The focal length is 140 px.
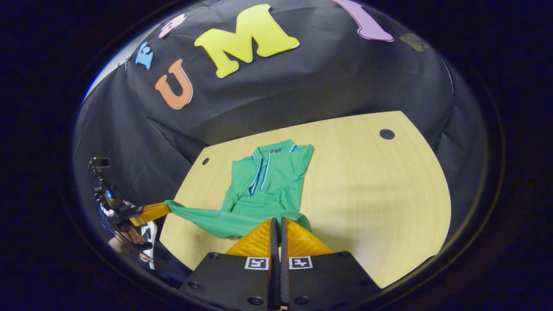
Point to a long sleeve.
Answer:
(194,216)

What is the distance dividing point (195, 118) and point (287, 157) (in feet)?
1.82

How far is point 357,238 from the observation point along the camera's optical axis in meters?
0.21

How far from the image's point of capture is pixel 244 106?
1.786 feet

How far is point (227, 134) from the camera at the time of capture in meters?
0.70

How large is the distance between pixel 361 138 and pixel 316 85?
0.855 ft

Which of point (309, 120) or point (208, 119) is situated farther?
point (208, 119)

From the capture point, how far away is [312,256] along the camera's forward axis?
63 millimetres

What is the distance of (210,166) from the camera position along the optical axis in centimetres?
64.2

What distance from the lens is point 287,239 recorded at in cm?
9.4

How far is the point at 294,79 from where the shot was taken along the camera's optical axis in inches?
16.22

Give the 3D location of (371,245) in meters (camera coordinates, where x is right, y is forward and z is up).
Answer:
(0.200, 0.185, -0.208)

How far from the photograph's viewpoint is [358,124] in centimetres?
44.7

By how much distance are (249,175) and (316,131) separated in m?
0.31

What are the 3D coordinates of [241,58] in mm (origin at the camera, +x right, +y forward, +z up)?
(-131, 367, 419)

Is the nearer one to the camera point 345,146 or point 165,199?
point 345,146

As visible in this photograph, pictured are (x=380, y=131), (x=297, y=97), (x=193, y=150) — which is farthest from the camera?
(x=193, y=150)

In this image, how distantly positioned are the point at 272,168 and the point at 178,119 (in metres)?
0.67
